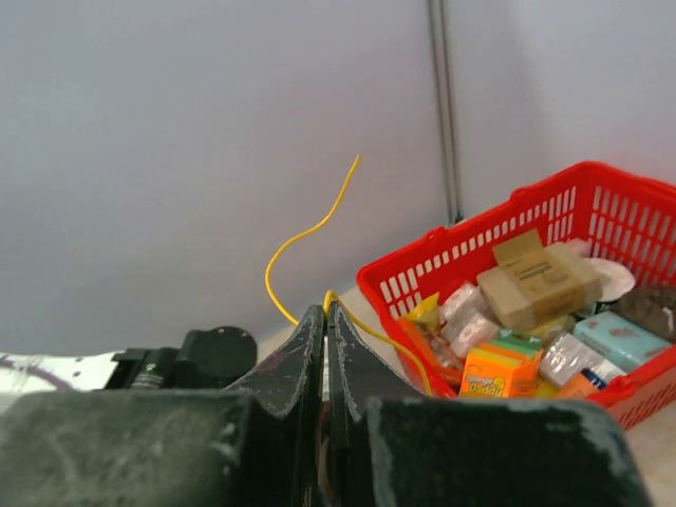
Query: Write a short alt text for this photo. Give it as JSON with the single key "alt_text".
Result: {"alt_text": "A dark gripper holds a thin yellow cord near a red plastic basket filled with small boxes and packets."}
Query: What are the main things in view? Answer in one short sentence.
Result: A dark gripper, a yellow cord, a red basket of boxes and packets, and a white and black device are in view against pale walls.
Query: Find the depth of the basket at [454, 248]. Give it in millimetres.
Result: 647 mm.
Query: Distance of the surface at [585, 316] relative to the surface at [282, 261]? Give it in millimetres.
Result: 555 mm.
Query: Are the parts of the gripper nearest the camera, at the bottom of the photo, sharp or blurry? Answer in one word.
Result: Blurry
